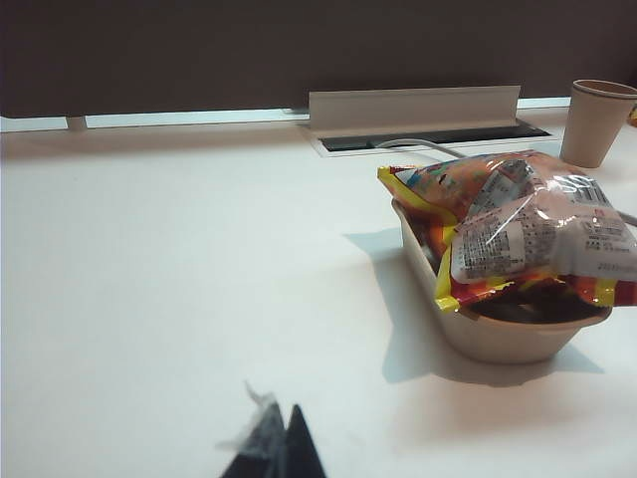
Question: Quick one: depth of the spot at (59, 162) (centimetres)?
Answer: Roughly 53.5cm from the viewpoint.

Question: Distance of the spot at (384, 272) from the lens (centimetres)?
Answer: The spot at (384, 272) sits about 38.1cm away.

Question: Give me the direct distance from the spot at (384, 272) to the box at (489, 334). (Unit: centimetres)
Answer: They're about 12.3cm apart.

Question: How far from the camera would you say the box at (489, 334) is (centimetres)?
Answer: 27.2cm.

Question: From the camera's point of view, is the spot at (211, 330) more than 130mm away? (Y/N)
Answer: Y

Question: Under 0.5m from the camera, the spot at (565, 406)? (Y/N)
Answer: Y

